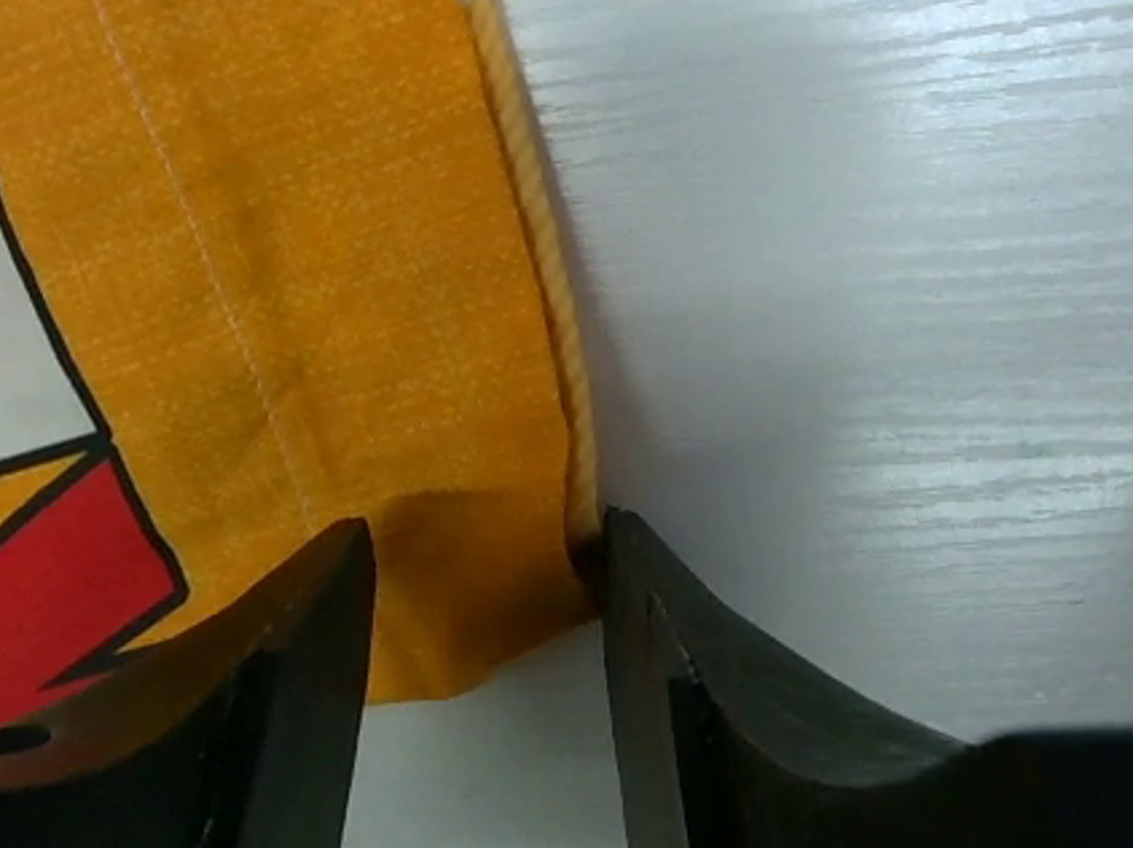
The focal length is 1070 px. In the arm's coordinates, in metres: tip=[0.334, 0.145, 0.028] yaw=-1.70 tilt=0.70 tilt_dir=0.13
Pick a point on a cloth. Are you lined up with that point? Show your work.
Cloth: pixel (103, 250)
Going straight down, the gripper lands at: (487, 542)
Offset right in the image ≈ -0.054 m
Offset up in the image ≈ 0.042 m
Image right, in the arm's axes = (cos(yaw), sin(yaw)) = (cos(-1.70), sin(-1.70)) = (-0.129, -0.992)
Image up, in the arm's axes = (-sin(yaw), cos(yaw)) = (0.992, -0.129)
Move = offset right × image right + offset up × image up = -0.054 × (-0.129, -0.992) + 0.042 × (0.992, -0.129) = (0.049, 0.048) m
Goal = tip + move = (0.334, 0.145) + (0.049, 0.048) = (0.383, 0.193) m
Length of the move = √(0.049² + 0.048²) = 0.069 m
Lined up (within 0.02 m)? 0.069 ≥ 0.02, so no
